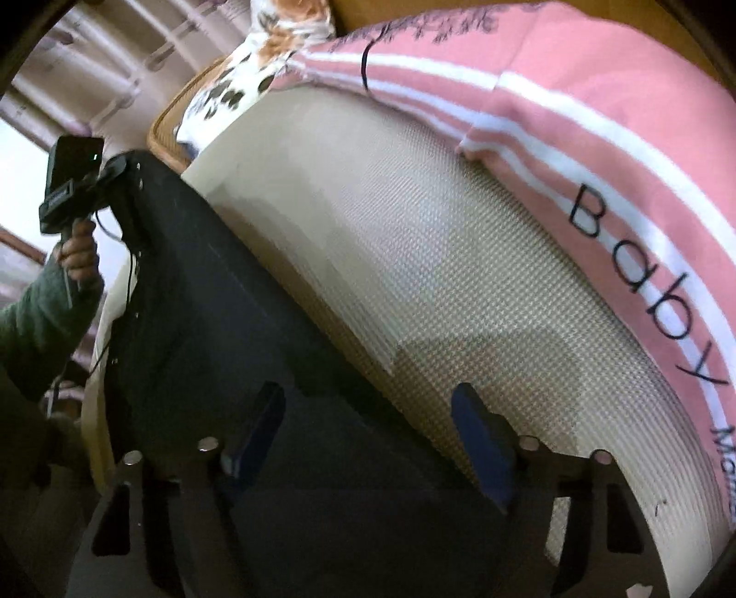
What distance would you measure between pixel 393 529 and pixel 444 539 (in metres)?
0.023

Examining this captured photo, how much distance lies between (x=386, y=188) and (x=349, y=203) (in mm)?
27

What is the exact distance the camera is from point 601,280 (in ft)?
0.284

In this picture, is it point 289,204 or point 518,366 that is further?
point 289,204

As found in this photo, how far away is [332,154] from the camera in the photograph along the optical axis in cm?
21.1

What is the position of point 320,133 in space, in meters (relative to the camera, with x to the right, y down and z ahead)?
(-0.044, -0.173, 0.234)

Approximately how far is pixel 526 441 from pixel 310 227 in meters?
0.179

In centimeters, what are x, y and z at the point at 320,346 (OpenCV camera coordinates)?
(-2.3, 1.8, 14.3)

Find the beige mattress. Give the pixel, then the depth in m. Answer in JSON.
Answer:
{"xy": [437, 285], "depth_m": 0.136}

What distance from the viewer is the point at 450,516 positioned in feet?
0.305

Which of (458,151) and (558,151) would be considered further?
(458,151)

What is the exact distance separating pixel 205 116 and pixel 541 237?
0.737 m

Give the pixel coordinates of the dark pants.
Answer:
[198,295]

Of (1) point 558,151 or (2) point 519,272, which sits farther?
(2) point 519,272

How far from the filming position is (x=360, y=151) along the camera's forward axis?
0.195m

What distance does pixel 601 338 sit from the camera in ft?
0.303

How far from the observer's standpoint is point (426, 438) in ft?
0.375

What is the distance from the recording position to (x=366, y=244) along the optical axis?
16.3 cm

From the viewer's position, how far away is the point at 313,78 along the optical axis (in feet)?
0.874
